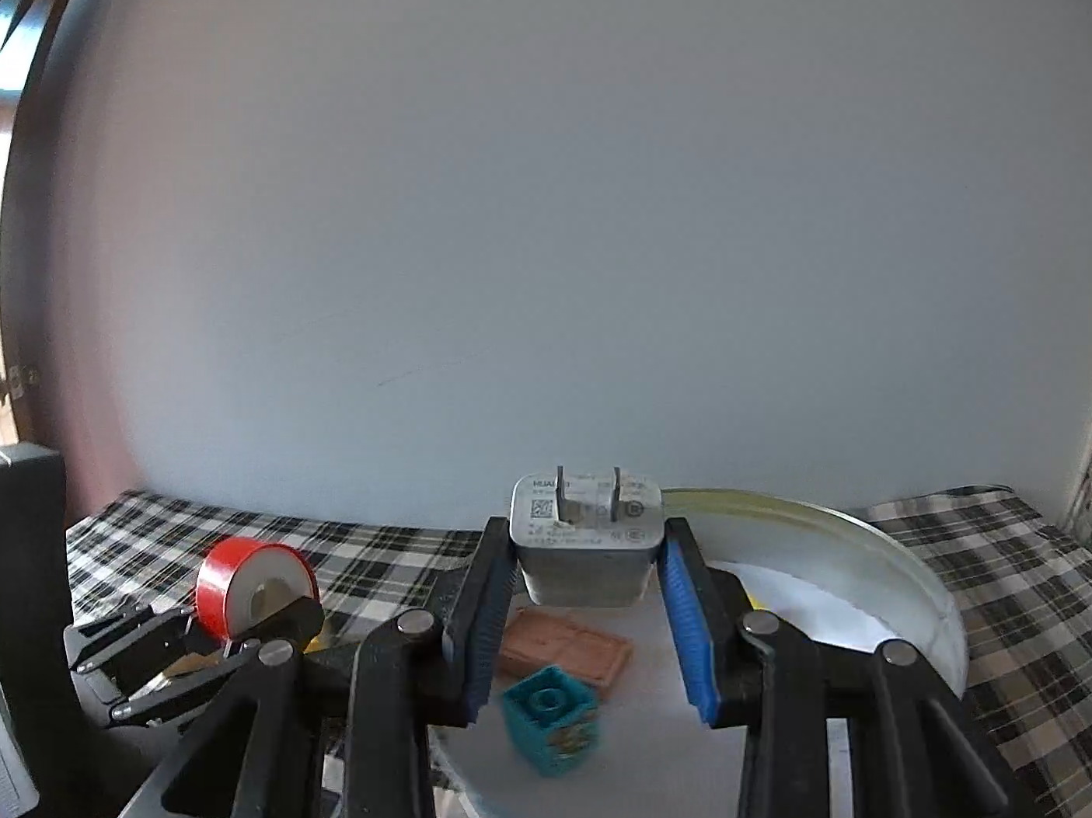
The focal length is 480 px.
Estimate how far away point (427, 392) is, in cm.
39.0
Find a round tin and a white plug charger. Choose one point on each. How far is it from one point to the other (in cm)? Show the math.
Round tin: at (912, 572), depth ≈ 21.1 cm
White plug charger: at (586, 548), depth ≈ 10.6 cm
Difference in the image plane ≈ 19.6 cm
Depth difference = 21.1 - 10.6 = 10.5 cm
Distance = sqrt(difference in the image plane^2 + depth difference^2) = sqrt(19.6^2 + 10.5^2) = 22.2 cm
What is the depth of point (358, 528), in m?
0.42
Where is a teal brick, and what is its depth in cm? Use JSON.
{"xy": [551, 719], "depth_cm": 17.1}
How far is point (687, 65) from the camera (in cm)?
29.1
